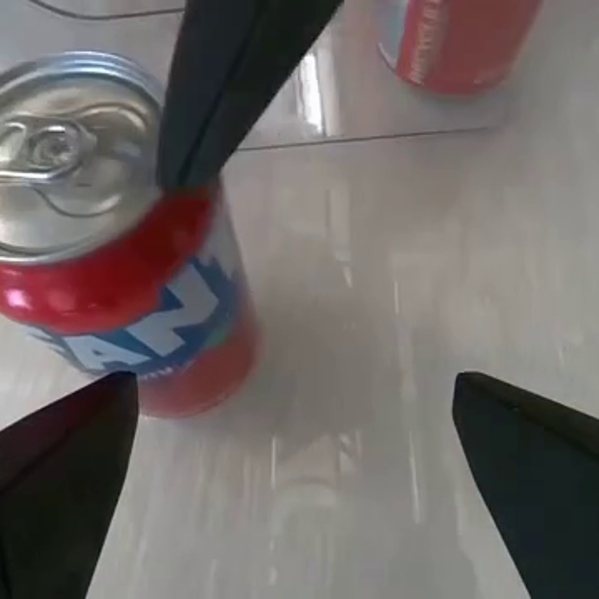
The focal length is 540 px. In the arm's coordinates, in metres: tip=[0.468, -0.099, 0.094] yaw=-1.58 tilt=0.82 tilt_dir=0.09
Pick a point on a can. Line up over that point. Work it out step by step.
Can: at (94, 250)
Where the gripper would land: (313, 476)
Gap right in the picture ~ -0.037 m
Gap up in the picture ~ 0.023 m
Picture right, in the arm's axes = (cos(yaw), sin(yaw)) = (cos(-1.58), sin(-1.58)) = (-0.009, -1.000)
Picture up, in the arm's axes = (-sin(yaw), cos(yaw)) = (1.000, -0.009)
Move = gap right * picture right + gap up * picture up = -0.037 * (-0.009, -1.000) + 0.023 * (1.000, -0.009) = (0.023, 0.037) m
Goal = tip + move = (0.468, -0.099) + (0.023, 0.037) = (0.491, -0.062) m
Length of the move = sqrt(0.023**2 + 0.037**2) = 0.044 m
Lined up to begin with (within 0.02 m)? 0.044 >= 0.02, so no
